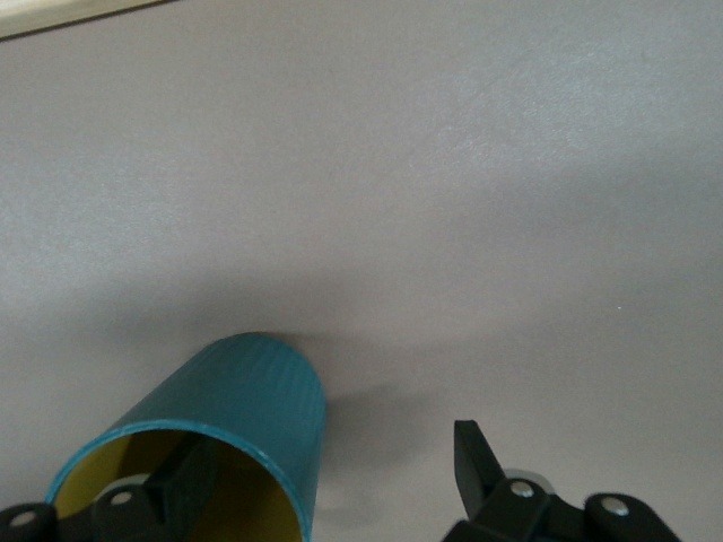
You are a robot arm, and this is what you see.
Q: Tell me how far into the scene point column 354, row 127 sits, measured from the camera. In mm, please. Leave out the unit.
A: 200
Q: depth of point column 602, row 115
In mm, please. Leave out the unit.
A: 200
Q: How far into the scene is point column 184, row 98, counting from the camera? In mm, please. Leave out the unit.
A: 198
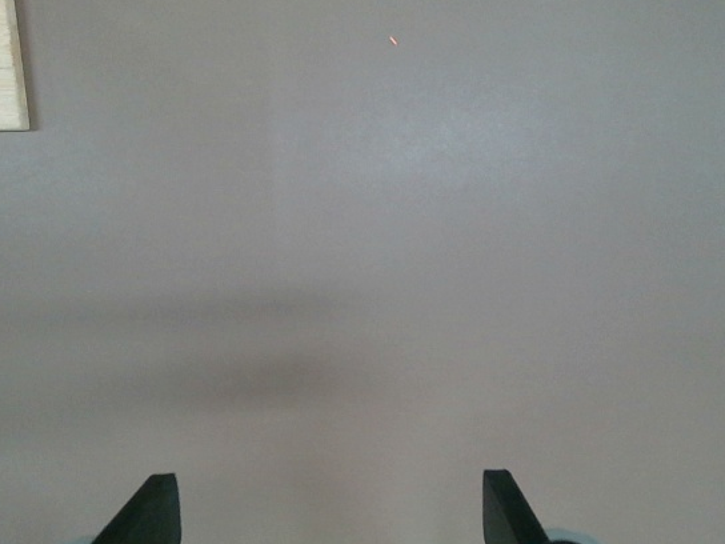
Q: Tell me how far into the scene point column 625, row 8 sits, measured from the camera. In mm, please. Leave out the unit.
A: 575
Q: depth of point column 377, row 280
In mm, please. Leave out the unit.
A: 614
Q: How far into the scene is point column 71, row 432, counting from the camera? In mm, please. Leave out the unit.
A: 638
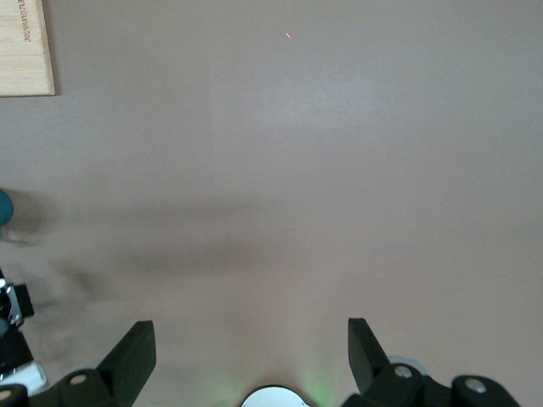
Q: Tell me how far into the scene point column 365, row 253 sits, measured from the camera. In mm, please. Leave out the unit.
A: 637
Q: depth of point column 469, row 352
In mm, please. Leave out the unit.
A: 681
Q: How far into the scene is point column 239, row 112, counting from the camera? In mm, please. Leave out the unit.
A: 585
